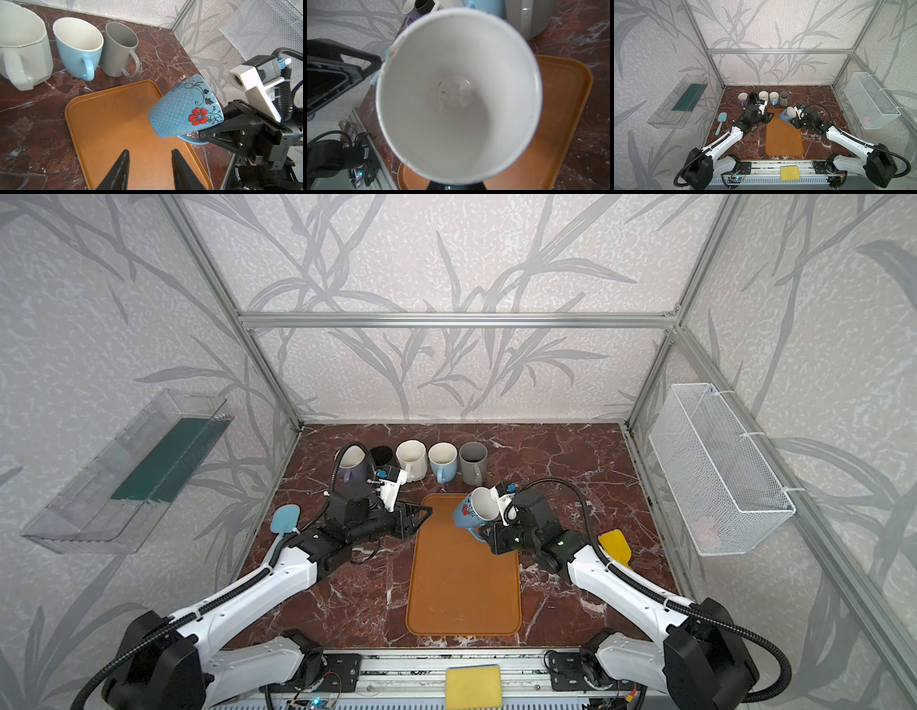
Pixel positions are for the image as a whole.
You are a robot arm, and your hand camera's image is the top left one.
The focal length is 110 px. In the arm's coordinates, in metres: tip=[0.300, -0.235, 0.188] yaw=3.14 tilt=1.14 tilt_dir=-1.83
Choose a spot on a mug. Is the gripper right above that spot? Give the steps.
Mug: pixel (184, 112)
Spot straight below the gripper: (109, 166)
Error right in the image ≈ 0.059 m
Error up in the image ≈ 0.055 m
Image right, in the arm's axes = (cos(yaw), sin(yaw)) = (cos(3.14), sin(3.14)) = (-1.000, 0.002)
Image up, in the arm's axes = (-sin(yaw), cos(yaw)) = (-0.002, -1.000)
Move = error right · image right + error up · image up = 0.059 · (-1.000, 0.002) + 0.055 · (-0.002, -1.000) = (-0.059, -0.055) m
Goal = tip + move = (0.300, -0.235) + (-0.059, -0.055) = (0.241, -0.290) m
Length of the move = √((-0.059)² + (-0.055)²) = 0.081 m
Lined up (within 0.02 m)? 0.081 ≥ 0.02, so no
